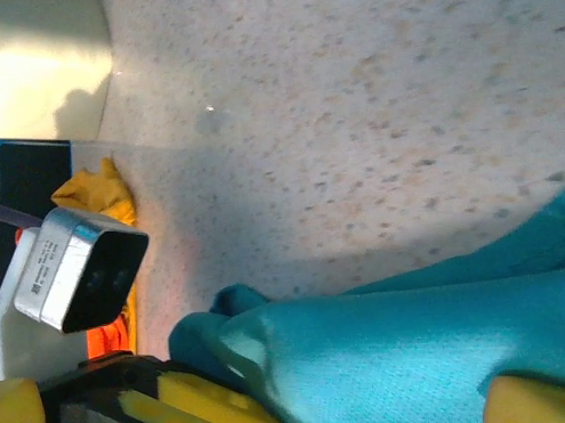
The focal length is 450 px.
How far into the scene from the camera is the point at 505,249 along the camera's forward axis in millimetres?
107

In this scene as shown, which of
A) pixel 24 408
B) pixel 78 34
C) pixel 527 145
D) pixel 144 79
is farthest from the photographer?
pixel 78 34

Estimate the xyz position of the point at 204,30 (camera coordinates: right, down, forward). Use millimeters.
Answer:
(-42, -97, 241)

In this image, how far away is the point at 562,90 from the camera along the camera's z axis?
0.099 metres

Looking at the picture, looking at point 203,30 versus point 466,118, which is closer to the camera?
point 466,118

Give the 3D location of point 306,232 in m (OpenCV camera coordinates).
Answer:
(0.009, 0.008, 0.172)

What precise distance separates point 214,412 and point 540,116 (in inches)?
5.79

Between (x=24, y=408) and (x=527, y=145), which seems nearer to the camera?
(x=24, y=408)

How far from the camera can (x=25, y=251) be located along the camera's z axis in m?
0.156

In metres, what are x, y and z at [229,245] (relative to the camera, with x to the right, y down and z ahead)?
(-0.026, 0.017, 0.223)

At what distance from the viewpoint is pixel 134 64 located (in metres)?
0.345

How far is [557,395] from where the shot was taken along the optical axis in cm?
8.1

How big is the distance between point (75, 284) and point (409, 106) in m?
0.124

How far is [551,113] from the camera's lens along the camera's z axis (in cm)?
10.1

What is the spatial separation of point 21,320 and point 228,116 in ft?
0.421

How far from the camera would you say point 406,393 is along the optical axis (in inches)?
4.50

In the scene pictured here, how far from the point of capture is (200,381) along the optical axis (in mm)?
188

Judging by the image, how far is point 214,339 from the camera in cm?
18.9

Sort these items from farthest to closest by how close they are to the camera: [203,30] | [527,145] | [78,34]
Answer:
[78,34], [203,30], [527,145]

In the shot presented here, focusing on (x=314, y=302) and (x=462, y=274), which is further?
(x=314, y=302)

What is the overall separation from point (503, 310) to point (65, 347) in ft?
0.525

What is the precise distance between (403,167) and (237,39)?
11.7 cm

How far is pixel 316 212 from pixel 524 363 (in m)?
0.089
